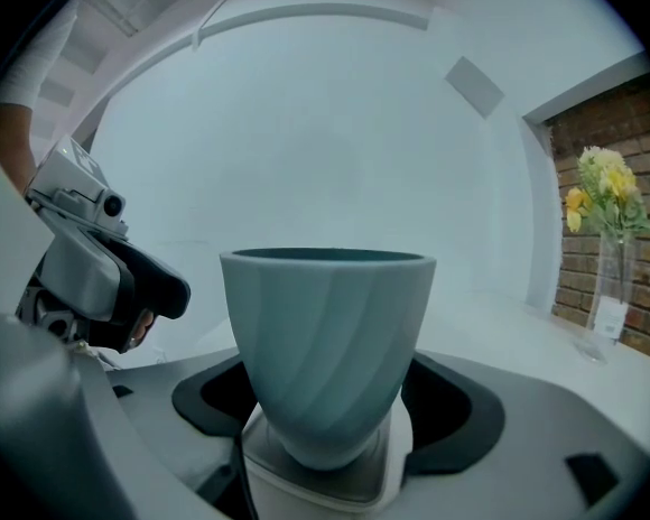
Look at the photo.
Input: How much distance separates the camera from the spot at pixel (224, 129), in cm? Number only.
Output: 44.2
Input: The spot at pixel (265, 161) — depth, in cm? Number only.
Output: 45.1
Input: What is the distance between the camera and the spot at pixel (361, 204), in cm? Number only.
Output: 45.6
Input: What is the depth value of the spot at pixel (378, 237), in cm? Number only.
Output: 46.3
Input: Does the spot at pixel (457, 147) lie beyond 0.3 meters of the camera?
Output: yes
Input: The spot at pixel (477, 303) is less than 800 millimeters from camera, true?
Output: yes
